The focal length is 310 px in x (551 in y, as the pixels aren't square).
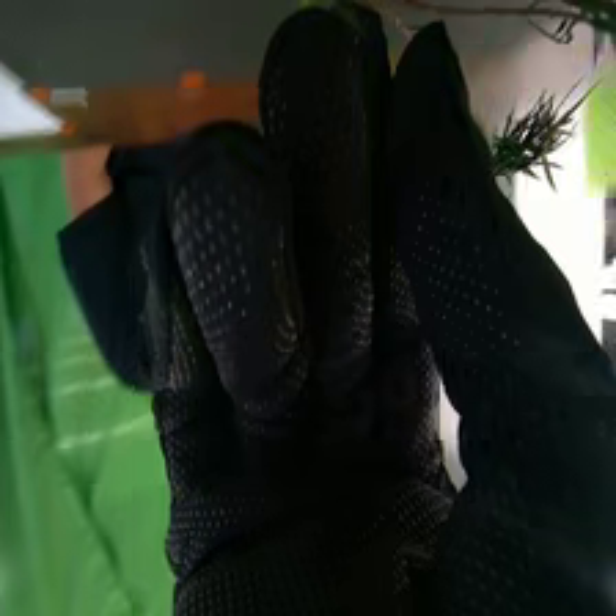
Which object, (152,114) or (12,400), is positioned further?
(12,400)

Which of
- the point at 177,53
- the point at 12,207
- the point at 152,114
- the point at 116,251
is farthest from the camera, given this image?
the point at 12,207

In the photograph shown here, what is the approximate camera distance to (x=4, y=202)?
1036mm

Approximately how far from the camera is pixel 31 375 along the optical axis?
108.3 cm

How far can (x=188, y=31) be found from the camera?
19.4 centimetres

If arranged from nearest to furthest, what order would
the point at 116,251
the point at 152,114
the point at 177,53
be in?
1. the point at 177,53
2. the point at 152,114
3. the point at 116,251

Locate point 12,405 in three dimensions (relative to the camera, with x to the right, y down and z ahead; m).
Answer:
(-1.030, 0.194, 1.064)

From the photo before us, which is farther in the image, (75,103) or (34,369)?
(34,369)

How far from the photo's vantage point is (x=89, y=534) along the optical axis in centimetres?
118.7

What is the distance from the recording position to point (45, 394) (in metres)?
1.11

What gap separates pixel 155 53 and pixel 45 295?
121.3 cm

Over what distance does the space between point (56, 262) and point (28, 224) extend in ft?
0.34

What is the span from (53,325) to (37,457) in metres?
0.27

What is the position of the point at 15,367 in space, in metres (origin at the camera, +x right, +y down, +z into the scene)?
(-1.016, 0.119, 1.059)

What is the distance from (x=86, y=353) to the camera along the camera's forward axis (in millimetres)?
1146

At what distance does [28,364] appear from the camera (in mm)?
1078

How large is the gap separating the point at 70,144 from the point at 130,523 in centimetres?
118.3

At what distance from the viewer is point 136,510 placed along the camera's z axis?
48.75 inches

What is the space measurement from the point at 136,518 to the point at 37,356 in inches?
19.22

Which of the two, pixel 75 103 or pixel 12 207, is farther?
pixel 12 207

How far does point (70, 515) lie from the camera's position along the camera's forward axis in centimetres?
116.2

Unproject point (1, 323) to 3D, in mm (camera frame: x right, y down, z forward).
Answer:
(-1036, 33, 1033)
